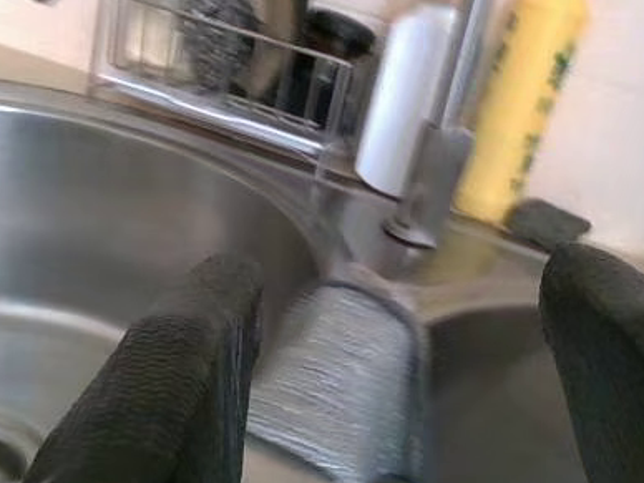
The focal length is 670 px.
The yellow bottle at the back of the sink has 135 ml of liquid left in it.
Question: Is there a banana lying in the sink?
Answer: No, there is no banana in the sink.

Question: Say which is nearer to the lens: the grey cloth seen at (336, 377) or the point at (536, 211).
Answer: grey cloth seen at (336, 377)

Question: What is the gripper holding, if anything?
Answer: Nothing, as far as can be seen

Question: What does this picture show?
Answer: A blurry view of a metal double sink with a grey cloth over its divider, a wire rack and a yellow bottle behind it, and dark gripper fingers in front.

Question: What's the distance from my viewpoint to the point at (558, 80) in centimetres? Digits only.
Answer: 43.8

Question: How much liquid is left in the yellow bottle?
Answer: 135 ml

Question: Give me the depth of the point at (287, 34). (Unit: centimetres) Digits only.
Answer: 44.8

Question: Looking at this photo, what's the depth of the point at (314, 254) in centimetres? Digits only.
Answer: 38.2

